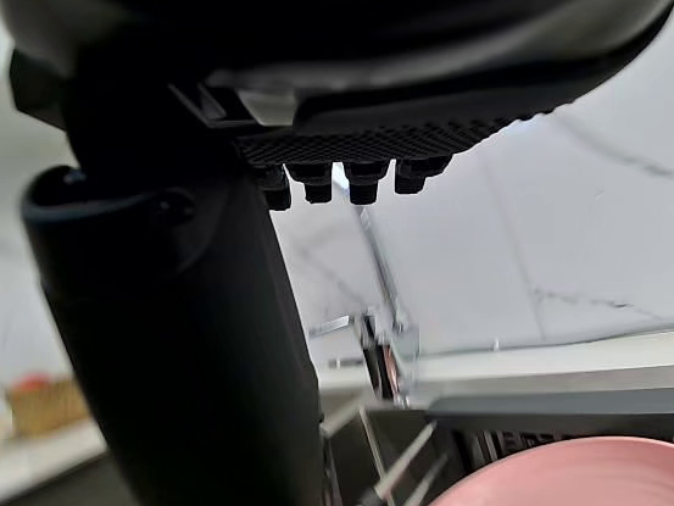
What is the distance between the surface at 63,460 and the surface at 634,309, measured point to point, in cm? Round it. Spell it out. seventy-three centimetres
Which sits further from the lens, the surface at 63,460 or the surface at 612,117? the surface at 63,460
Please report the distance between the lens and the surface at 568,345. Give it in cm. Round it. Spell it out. forty centimetres
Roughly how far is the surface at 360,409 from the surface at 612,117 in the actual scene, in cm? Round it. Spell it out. thirty-eight centimetres
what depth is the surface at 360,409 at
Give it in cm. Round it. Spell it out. thirty-eight centimetres
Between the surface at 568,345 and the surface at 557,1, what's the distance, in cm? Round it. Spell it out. forty-four centimetres
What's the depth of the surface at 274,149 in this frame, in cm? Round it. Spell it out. seven centimetres
